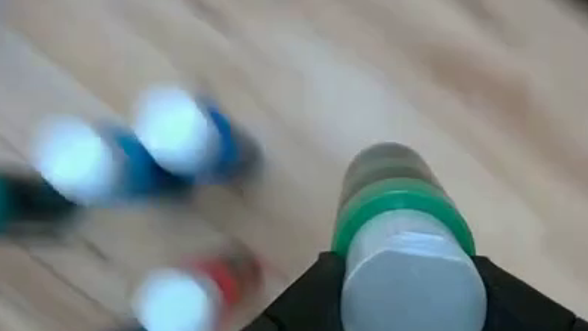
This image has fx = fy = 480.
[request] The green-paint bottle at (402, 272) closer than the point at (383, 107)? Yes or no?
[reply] Yes.
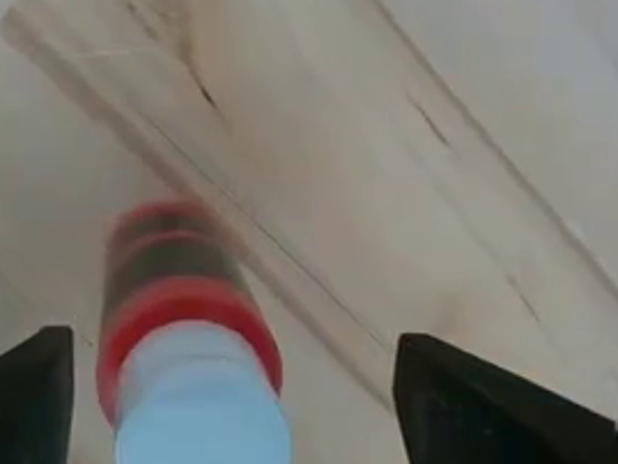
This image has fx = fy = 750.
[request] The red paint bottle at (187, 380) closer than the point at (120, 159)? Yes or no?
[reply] Yes.
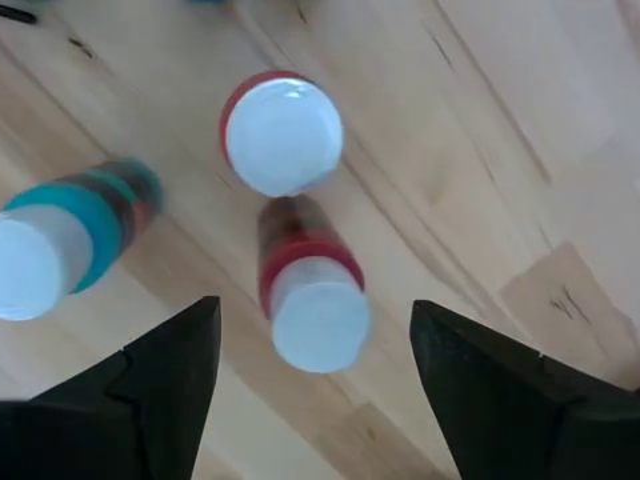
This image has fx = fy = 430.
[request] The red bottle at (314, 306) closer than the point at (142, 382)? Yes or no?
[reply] No.
